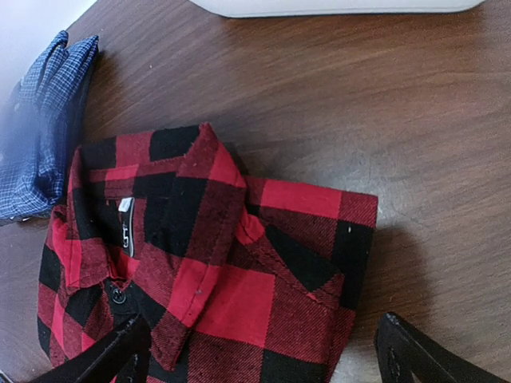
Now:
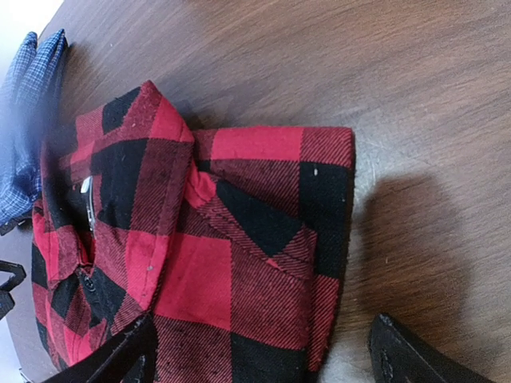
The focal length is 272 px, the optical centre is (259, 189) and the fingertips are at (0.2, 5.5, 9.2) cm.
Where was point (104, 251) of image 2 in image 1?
[152, 272]
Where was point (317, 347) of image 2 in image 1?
[333, 363]
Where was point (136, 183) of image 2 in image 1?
[194, 218]
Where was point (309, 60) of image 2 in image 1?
[348, 130]
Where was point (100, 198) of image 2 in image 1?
[143, 220]
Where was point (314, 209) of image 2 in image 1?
[344, 257]
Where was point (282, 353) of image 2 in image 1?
[308, 366]
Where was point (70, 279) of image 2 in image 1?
[93, 289]
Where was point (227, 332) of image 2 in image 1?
[260, 349]
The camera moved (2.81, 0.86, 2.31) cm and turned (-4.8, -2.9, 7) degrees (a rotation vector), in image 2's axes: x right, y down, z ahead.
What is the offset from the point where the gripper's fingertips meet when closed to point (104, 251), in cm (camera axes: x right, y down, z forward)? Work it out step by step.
Match in image 1: (152, 272)
Lens distortion: too large to triangulate
Depth by eye ≈ 11.0 cm
Right of the camera ≈ -7.2 cm
Down from the camera ≈ 2.9 cm
From the fingertips = (right, down, depth) - fingertips = (-7.2, 2.9, 11.0) - (0.2, 5.5, 9.2) = (-7.4, -2.6, 1.8) cm
Would closing now pinch that exact spot? no
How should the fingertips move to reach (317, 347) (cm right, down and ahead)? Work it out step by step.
Match in image 1: (333, 363)
Lens distortion: too large to triangulate
Depth by eye ≈ 8.9 cm
Right of the camera ≈ 2.2 cm
Down from the camera ≈ 5.9 cm
From the fingertips = (right, down, depth) - fingertips = (2.2, 5.9, 8.9) - (0.2, 5.5, 9.2) = (2.0, 0.4, -0.3) cm
Would closing now pinch that exact spot? maybe
